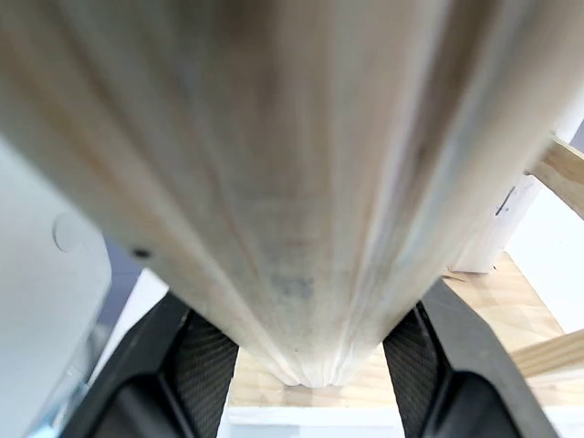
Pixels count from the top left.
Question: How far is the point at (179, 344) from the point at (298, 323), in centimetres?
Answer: About 2.6 cm, straight-line.

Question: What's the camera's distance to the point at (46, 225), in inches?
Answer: Estimated at 5.5 in.

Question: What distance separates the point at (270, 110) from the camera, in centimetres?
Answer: I'd say 3.2 cm.

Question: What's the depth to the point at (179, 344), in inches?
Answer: It's about 2.2 in away.

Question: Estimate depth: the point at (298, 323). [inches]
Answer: Its depth is about 2.5 in.

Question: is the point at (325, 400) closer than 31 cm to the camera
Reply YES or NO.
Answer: YES

